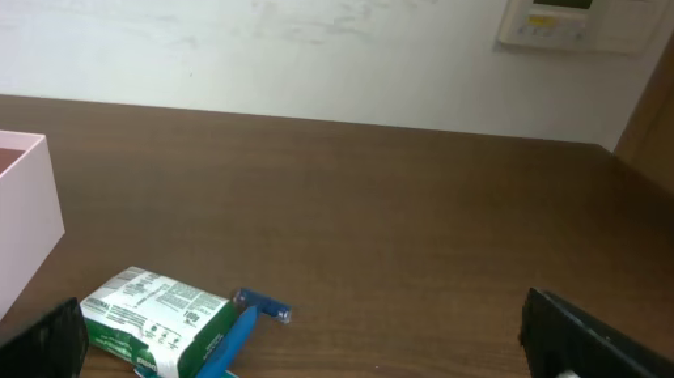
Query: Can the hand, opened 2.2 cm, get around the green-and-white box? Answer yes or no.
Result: No
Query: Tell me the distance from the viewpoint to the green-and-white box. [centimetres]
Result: 24.8 cm
